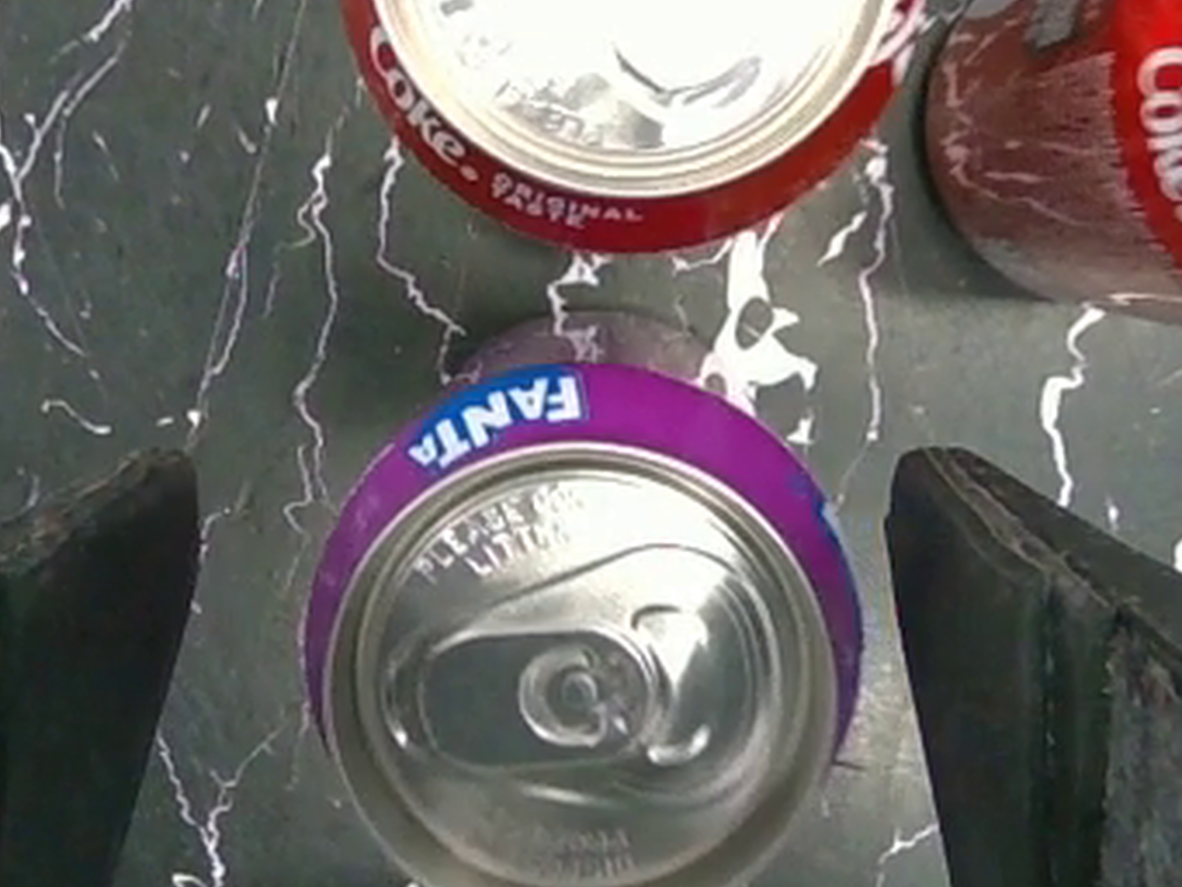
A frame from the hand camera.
the purple Fanta can near (584, 635) physical width (centimeters) = 6.0
